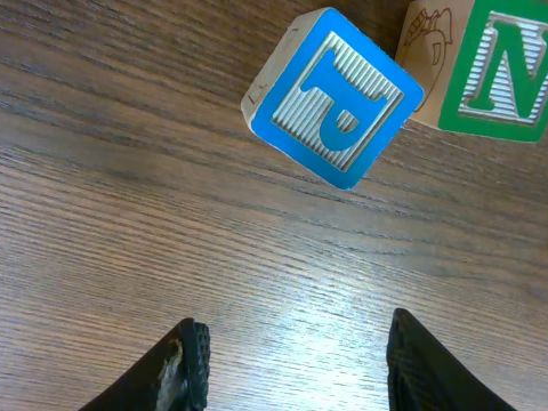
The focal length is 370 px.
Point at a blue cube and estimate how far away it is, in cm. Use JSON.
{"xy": [331, 101], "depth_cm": 8.1}
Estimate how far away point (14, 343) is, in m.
0.126
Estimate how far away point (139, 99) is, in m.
0.102
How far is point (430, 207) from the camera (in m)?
0.132
